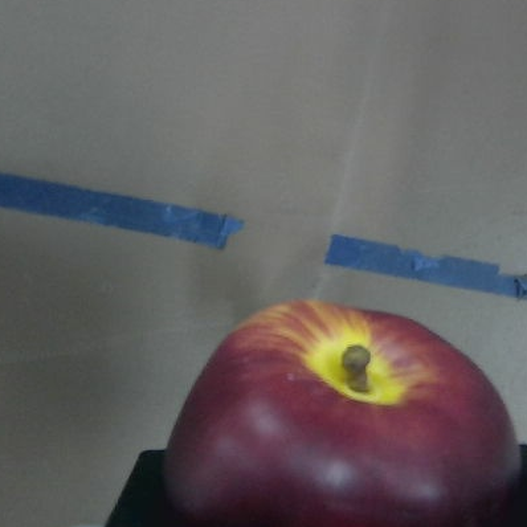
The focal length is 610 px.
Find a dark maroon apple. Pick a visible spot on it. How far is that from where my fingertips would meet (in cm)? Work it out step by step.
Where the fingertips would meet: at (331, 467), depth ≈ 16.0 cm
Dark maroon apple: at (338, 436), depth ≈ 13.5 cm
Forward = object depth − fingertip depth = 13.5 − 16.0 = -2.5 cm
Right of the fingertips ≈ -0.1 cm
Down from the fingertips ≈ -1.6 cm
Distance = √(forward² + right² + down²) = √((-2.5)² + (-0.1)² + (-1.6)²) = 3.0 cm
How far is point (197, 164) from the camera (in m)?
0.18
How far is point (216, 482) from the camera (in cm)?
13.2
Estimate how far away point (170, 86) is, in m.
0.18
